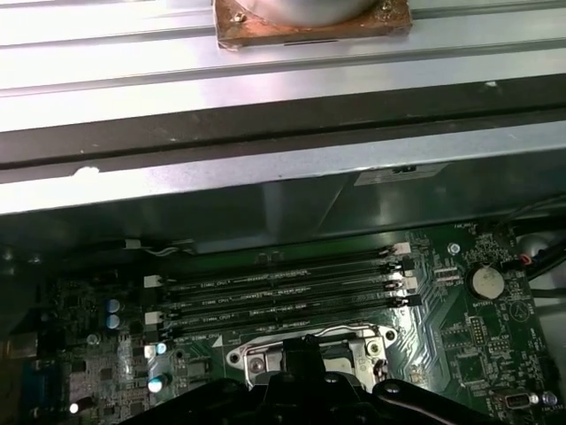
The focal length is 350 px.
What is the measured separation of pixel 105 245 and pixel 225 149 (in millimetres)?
119

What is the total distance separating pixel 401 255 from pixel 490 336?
0.251ft

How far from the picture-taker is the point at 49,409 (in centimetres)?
19.4

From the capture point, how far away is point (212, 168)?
76 millimetres

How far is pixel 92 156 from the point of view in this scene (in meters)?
0.075

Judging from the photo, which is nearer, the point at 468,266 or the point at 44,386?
the point at 44,386

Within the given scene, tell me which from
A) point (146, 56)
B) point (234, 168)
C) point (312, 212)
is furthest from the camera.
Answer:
point (146, 56)

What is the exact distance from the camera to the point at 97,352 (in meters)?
0.205

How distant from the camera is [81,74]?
0.886 feet

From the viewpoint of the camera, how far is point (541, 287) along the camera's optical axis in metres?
0.235

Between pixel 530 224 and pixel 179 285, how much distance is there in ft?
0.800

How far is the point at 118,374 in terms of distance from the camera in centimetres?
20.3

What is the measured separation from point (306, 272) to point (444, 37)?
226mm

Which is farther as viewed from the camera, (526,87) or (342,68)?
(342,68)

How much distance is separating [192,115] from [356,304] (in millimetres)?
170

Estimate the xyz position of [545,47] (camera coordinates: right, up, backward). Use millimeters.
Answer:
(215, 138, -283)

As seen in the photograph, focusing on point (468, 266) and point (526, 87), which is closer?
point (526, 87)

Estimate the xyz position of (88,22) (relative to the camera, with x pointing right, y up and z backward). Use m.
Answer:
(-0.155, 0.156, -0.280)

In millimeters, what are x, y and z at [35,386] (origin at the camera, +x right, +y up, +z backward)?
(-136, -94, -192)

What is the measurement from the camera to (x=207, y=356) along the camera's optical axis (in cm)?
20.6

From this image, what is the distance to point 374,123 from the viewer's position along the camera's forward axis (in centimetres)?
7.9

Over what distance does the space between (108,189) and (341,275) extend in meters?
0.167

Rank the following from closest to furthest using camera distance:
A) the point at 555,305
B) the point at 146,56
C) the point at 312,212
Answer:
the point at 312,212 → the point at 555,305 → the point at 146,56
